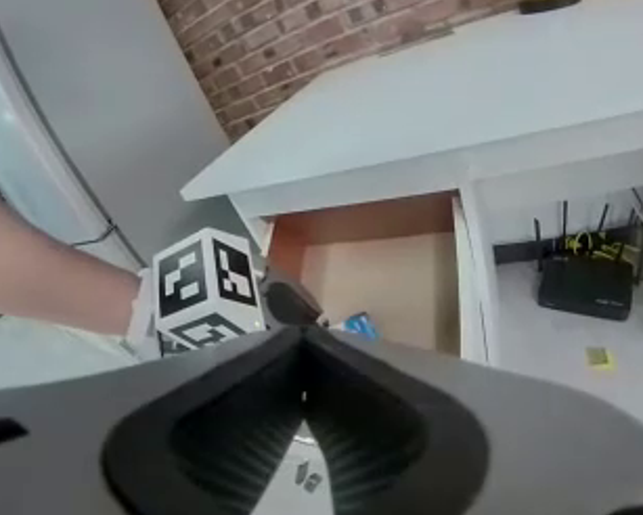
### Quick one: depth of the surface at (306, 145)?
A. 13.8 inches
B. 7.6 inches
A

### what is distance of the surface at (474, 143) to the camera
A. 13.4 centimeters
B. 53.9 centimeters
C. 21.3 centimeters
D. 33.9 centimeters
C

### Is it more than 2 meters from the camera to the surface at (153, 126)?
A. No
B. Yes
A

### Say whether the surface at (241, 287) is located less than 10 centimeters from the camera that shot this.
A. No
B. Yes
A

